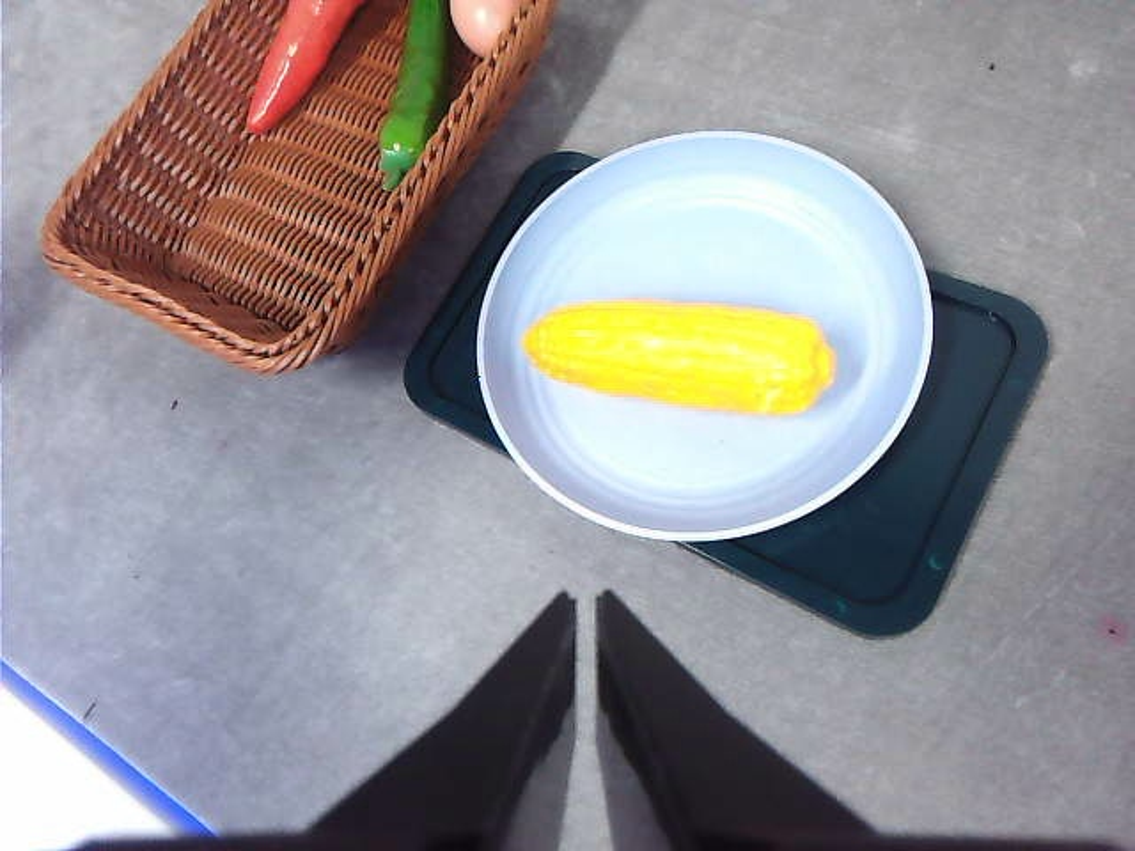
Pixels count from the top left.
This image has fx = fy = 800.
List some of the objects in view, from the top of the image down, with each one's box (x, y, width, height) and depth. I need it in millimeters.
- brown wicker basket: [43, 0, 512, 372]; 445 mm
- red chili pepper: [247, 0, 118, 133]; 457 mm
- green chili pepper: [380, 0, 69, 190]; 423 mm
- white plate: [477, 131, 454, 410]; 395 mm
- black tray: [404, 152, 642, 484]; 329 mm
- yellow corn cob: [523, 300, 312, 115]; 328 mm

